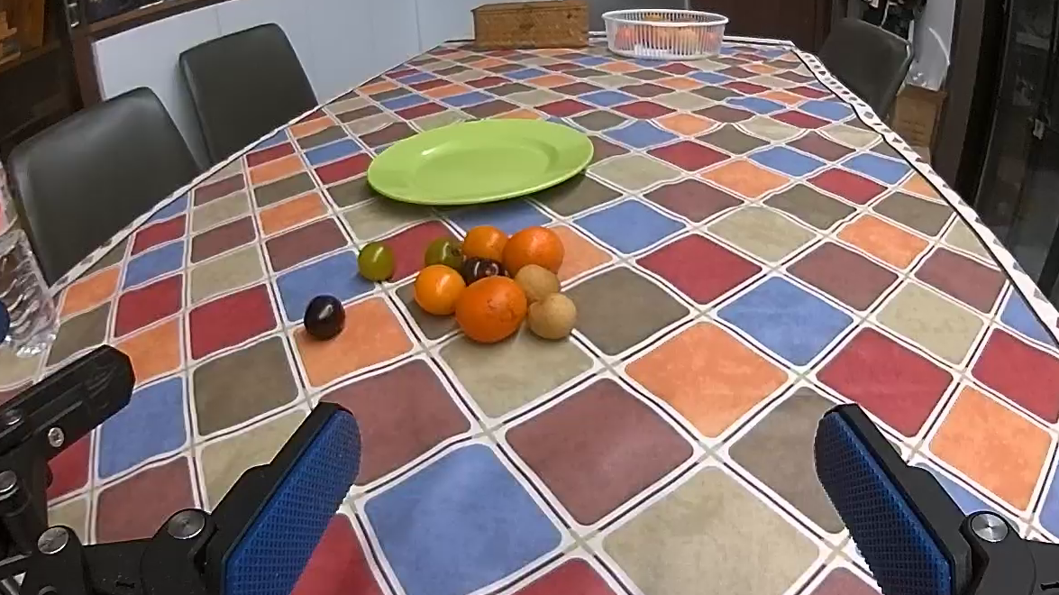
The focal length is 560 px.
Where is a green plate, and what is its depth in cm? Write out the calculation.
Location: (461, 163)
Endpoints: (368, 173), (592, 150)
Apparent size = sqrt((592 - 368)^2 + (173 - 150)^2) = 225 px
Real size: about 21.7 cm
Depth = focal length * real size / apparent size = 560 * 21.7 / 225 = 54.0 cm
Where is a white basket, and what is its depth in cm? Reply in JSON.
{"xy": [642, 33], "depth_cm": 99.0}
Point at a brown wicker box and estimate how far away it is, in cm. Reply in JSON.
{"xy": [552, 21], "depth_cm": 113.6}
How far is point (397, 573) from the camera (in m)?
0.18
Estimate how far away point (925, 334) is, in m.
0.30
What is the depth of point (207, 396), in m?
0.27
